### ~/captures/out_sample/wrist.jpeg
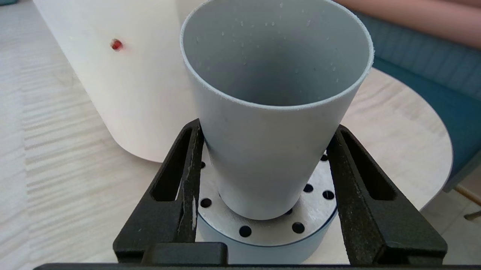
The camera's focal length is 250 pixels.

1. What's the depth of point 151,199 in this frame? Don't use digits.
nine centimetres
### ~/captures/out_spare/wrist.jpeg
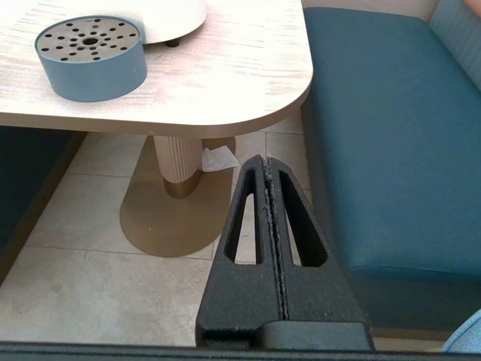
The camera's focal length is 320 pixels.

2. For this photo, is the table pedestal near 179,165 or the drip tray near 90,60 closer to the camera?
the drip tray
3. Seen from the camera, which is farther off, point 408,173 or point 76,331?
point 76,331
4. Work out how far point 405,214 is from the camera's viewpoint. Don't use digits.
sixty-three centimetres
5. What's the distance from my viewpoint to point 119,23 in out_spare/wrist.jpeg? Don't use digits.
forty-one centimetres
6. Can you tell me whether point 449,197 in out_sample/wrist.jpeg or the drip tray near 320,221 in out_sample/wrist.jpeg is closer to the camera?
the drip tray near 320,221 in out_sample/wrist.jpeg
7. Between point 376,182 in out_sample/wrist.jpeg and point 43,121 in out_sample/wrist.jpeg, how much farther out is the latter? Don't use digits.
twenty-five centimetres
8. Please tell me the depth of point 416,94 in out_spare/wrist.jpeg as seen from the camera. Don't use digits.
ninety-one centimetres
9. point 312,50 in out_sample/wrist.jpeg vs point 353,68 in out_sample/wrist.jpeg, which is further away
point 312,50 in out_sample/wrist.jpeg
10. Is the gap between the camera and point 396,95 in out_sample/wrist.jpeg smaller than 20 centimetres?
no
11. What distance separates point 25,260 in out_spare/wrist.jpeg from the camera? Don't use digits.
one hundred centimetres
